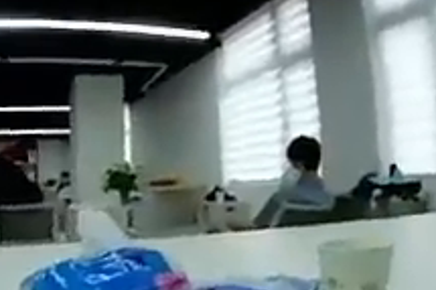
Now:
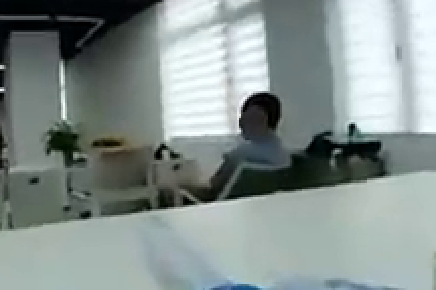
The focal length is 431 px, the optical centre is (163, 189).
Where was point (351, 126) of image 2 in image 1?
[393, 167]
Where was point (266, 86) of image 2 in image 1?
[317, 129]
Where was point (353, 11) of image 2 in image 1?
[396, 52]
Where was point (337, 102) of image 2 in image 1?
[383, 144]
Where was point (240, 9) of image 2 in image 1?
[293, 53]
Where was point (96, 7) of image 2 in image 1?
[158, 52]
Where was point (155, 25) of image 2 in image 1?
[214, 70]
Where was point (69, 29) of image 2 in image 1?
[133, 73]
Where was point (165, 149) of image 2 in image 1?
[219, 190]
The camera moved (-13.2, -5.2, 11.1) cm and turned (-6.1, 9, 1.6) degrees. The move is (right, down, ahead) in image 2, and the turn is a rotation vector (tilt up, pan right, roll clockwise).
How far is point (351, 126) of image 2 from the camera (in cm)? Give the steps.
Match in image 1: (393, 167)
Lens distortion: too large to triangulate
Depth ≈ 238.2 cm
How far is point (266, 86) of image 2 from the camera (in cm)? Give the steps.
Match in image 1: (317, 129)
Lens distortion: too large to triangulate
Depth ≈ 350.9 cm
